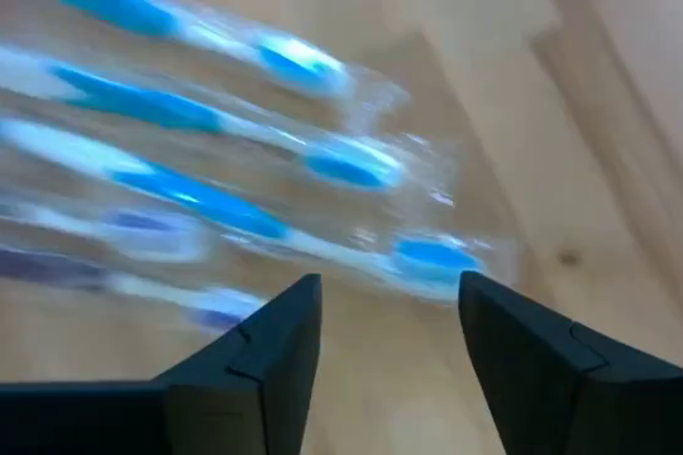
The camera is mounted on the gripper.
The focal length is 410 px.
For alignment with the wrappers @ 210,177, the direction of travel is left.
